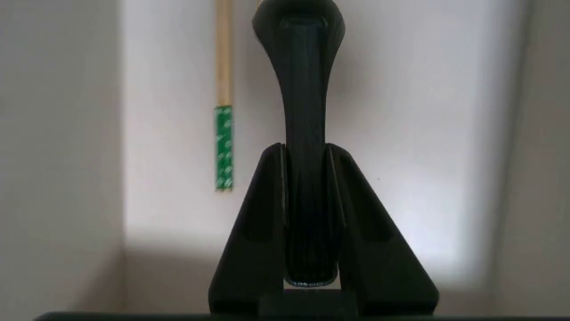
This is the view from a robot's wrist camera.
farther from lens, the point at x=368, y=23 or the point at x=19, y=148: point at x=368, y=23
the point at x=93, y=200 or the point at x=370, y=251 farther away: point at x=93, y=200
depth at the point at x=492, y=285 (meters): 0.236
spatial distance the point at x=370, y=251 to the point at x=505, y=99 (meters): 0.217
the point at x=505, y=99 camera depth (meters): 0.221
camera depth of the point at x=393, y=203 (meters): 0.240
